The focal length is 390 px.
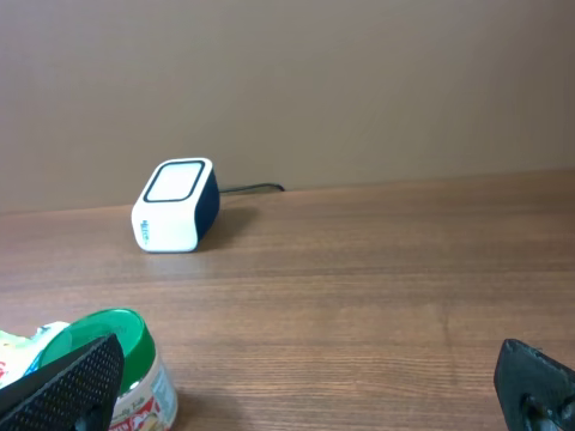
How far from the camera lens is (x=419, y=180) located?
1.933ft

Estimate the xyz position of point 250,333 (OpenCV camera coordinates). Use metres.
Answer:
(-0.033, 0.107, 0.356)

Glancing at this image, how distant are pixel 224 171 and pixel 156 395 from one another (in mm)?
424

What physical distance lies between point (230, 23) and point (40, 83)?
1.021ft

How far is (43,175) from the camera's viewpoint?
68.1 centimetres

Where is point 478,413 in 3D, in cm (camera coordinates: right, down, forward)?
(12.8, 13.3, 25.2)

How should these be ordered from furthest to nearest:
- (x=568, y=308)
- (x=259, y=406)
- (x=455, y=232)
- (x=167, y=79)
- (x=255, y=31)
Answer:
1. (x=167, y=79)
2. (x=255, y=31)
3. (x=455, y=232)
4. (x=568, y=308)
5. (x=259, y=406)

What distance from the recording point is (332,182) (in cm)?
61.8

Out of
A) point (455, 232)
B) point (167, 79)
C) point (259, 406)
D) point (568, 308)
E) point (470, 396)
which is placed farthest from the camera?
point (167, 79)

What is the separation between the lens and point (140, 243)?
51.4 centimetres

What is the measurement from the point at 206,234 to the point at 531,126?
1.587ft

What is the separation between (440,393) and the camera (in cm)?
27.0

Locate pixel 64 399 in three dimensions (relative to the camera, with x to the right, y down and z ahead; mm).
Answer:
(-42, 35, 75)

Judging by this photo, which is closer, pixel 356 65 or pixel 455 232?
pixel 455 232

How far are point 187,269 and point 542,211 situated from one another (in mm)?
436

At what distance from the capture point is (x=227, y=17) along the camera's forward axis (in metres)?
0.52

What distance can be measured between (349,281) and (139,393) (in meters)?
0.23

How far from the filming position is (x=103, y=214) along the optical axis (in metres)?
0.66

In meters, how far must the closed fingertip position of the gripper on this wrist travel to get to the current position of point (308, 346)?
0.25

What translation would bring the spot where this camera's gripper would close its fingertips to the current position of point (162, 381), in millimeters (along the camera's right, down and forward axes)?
(-87, 75, 165)

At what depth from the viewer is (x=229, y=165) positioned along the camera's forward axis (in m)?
0.63

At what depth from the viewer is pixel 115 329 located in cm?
25.9

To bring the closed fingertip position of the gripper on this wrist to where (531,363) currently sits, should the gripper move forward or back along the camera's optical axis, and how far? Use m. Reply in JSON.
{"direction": "back", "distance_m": 0.017}

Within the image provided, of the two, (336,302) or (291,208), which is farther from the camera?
(291,208)

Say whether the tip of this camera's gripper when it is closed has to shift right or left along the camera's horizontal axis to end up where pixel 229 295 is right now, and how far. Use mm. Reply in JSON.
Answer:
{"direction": "left", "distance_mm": 66}

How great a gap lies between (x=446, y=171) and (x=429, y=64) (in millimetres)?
163

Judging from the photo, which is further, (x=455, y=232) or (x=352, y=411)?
(x=455, y=232)
